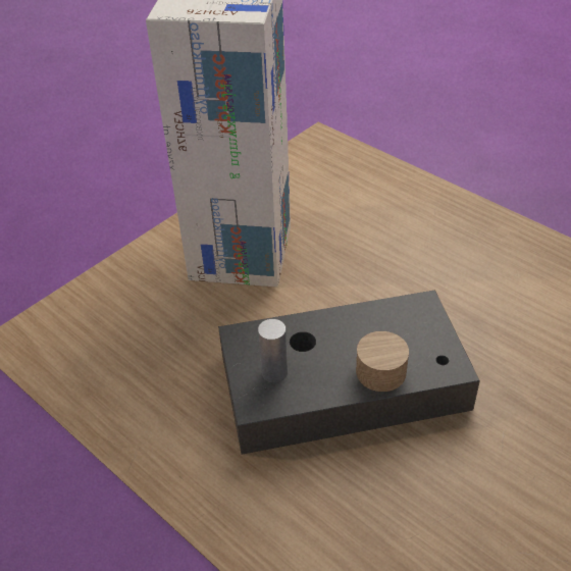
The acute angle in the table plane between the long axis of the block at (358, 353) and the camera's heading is 80°.
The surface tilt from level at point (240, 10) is 0°.
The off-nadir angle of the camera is 46°.
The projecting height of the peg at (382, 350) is 1 in.
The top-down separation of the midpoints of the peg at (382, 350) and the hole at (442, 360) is 2 in.
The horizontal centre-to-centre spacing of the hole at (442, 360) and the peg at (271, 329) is 5 in.
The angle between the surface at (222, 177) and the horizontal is 90°.
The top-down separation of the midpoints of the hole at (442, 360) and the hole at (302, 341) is 4 in.
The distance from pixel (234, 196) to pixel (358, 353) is 6 in.
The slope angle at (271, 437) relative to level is 90°.
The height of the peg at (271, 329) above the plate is 2 in.
